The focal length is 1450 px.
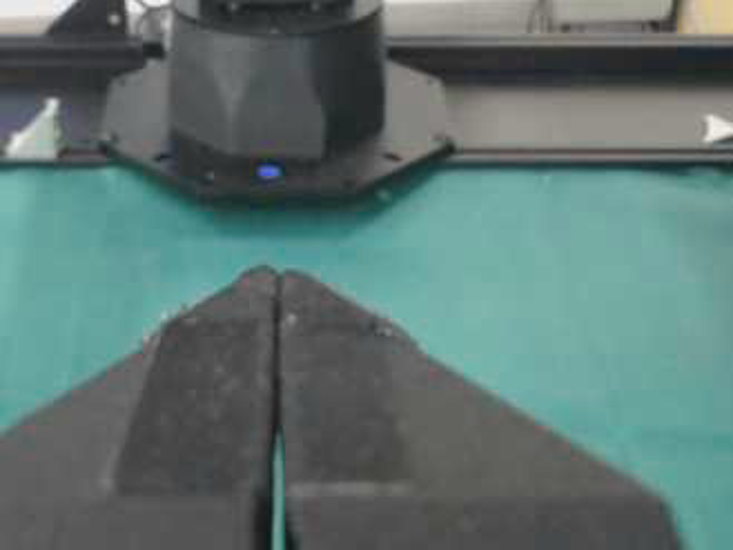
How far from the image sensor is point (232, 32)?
2.466 feet

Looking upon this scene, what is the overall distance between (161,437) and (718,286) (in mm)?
653

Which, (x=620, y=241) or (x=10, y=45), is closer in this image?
(x=620, y=241)

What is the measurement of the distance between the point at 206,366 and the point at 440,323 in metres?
0.57

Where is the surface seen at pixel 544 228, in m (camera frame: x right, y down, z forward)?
(0.094, -0.025, 0.773)

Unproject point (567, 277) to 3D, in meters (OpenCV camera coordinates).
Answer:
(0.100, 0.001, 0.730)

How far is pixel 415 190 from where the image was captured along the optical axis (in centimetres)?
80.4

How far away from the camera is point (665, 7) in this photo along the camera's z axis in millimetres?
1128

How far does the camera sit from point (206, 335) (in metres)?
0.13

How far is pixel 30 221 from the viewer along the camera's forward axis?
756mm

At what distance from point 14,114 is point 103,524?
2.683 feet

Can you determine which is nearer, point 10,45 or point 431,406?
point 431,406

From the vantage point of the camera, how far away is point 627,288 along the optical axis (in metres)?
0.72

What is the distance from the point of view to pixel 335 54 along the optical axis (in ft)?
2.52

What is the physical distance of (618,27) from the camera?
1136mm

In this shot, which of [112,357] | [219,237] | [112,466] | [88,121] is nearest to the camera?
[112,466]

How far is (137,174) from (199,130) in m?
0.04

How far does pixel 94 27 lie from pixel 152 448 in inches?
34.82

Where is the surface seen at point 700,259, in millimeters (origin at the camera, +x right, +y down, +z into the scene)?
(170, -8, 751)

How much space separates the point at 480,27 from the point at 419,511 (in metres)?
1.04

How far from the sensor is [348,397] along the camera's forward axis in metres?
0.11

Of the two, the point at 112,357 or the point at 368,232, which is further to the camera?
the point at 368,232

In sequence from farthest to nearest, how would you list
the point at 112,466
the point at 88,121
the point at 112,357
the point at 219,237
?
1. the point at 88,121
2. the point at 219,237
3. the point at 112,357
4. the point at 112,466
